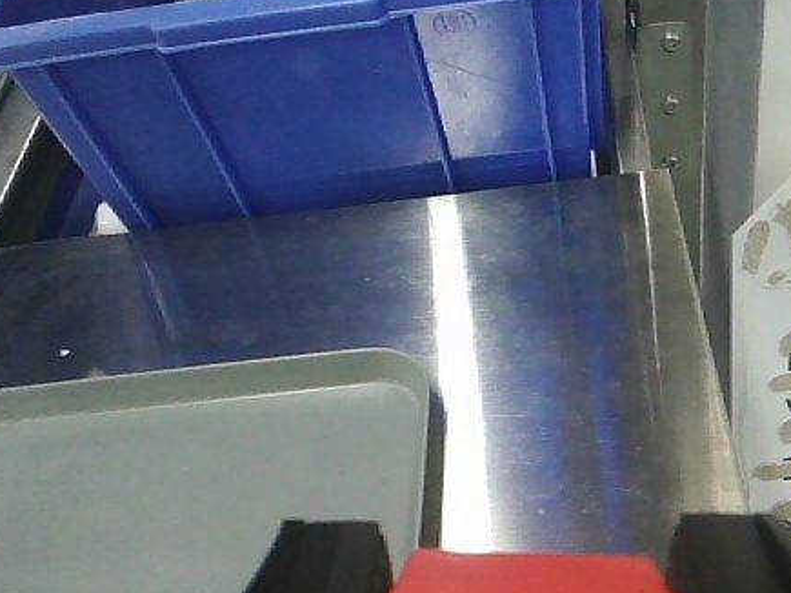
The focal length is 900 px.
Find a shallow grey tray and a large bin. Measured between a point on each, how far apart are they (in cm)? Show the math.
Shallow grey tray: at (117, 506), depth ≈ 41.7 cm
Large bin: at (400, 64), depth ≈ 50.2 cm
Gap in the image plane ≈ 25.7 cm
Depth gap = 50.2 - 41.7 = 8.5 cm
Total distance = √(gap in the image plane² + depth gap²) = √(25.7² + 8.5²) = 27.1 cm
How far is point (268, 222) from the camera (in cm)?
56.5
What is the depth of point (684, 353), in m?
0.44
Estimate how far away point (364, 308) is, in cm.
49.4
